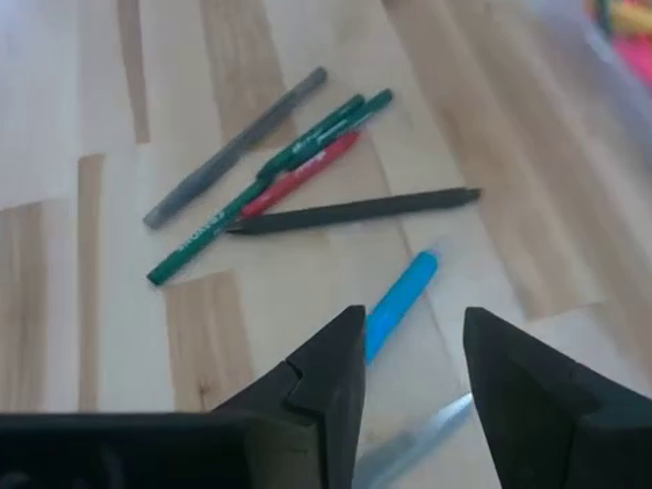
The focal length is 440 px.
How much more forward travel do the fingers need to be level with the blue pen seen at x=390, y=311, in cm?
9.6

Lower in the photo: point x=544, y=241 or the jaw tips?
the jaw tips

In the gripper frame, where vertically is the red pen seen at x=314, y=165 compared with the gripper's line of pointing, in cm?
up: 0.9

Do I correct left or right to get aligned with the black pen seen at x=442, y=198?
right

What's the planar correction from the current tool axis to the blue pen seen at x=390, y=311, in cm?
left: 0.3; down: 5.0

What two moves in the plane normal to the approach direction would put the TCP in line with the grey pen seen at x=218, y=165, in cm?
left: 10.5; up: 0.9

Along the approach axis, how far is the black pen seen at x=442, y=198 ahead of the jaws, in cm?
14.9

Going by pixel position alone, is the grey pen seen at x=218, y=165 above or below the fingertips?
above

